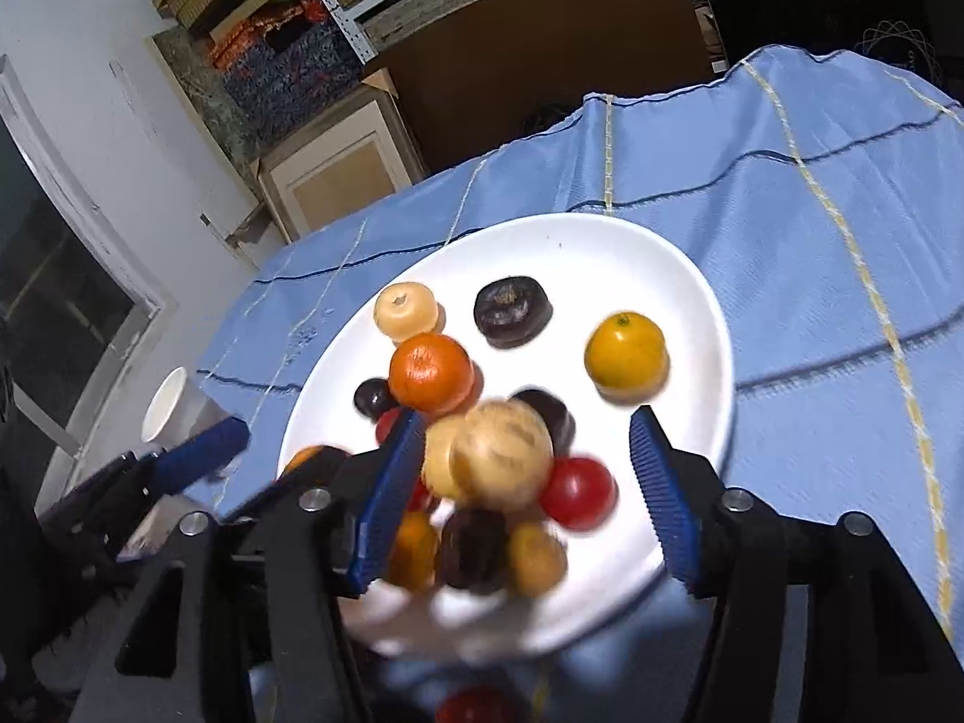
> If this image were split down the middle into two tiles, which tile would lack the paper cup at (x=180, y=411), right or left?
right
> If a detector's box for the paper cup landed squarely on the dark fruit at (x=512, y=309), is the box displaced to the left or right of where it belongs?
right
